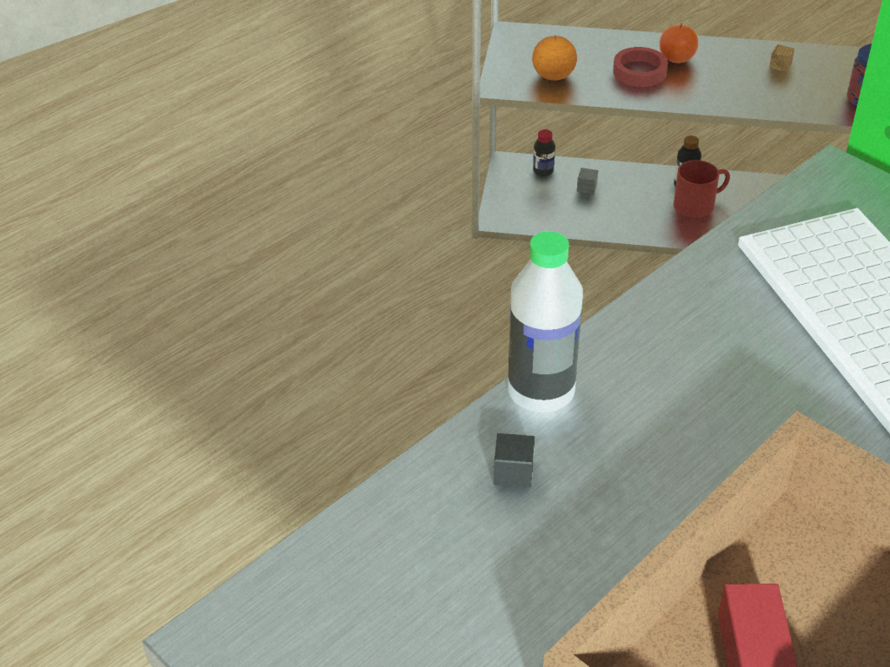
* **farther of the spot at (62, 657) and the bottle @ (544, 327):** spot at (62, 657)
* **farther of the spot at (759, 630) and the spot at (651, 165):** spot at (651, 165)
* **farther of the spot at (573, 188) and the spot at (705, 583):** spot at (573, 188)
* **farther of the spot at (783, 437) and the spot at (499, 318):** spot at (499, 318)
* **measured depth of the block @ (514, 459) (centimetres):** 106.9
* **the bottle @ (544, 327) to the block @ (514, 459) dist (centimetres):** 10.8
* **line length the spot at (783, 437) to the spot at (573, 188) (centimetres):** 183.6
